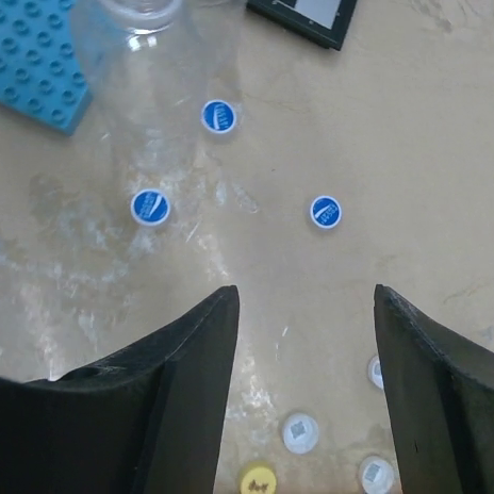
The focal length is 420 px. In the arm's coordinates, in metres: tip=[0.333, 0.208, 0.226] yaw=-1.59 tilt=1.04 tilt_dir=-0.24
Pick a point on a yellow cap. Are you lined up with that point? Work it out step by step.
Yellow cap: pixel (257, 478)
Where the gripper would land if lowered straight down: (222, 296)
Error right in the picture: about 0.030 m
Error up in the picture: about -0.144 m
Picture right, in the arm's axes = (cos(yaw), sin(yaw)) = (cos(-1.59), sin(-1.59)) = (-0.019, -1.000)
Picture up, in the arm's axes = (-sin(yaw), cos(yaw)) = (1.000, -0.019)
Move = error right * picture right + error up * picture up = 0.030 * (-0.019, -1.000) + (-0.144) * (1.000, -0.019) = (-0.145, -0.027) m
Target = tip + move = (0.333, 0.208) + (-0.145, -0.027) = (0.188, 0.181) m
Length of the move = sqrt((-0.145)^2 + (-0.027)^2) = 0.147 m
Lined up (within 0.02 m)? 0.147 >= 0.02, so no
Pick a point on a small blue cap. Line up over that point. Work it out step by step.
Small blue cap: pixel (326, 209)
Where the gripper would land if lowered straight down: (222, 296)
Error right in the picture: about 0.090 m
Error up in the picture: about 0.077 m
Picture right, in the arm's axes = (cos(yaw), sin(yaw)) = (cos(-1.59), sin(-1.59)) = (-0.019, -1.000)
Picture up, in the arm's axes = (-sin(yaw), cos(yaw)) = (1.000, -0.019)
Move = error right * picture right + error up * picture up = 0.090 * (-0.019, -1.000) + 0.077 * (1.000, -0.019) = (0.075, -0.091) m
Target = tip + move = (0.333, 0.208) + (0.075, -0.091) = (0.408, 0.117) m
Length of the move = sqrt(0.075^2 + (-0.091)^2) = 0.118 m
Lined up before the move (within 0.02 m)? 0.118 >= 0.02, so no
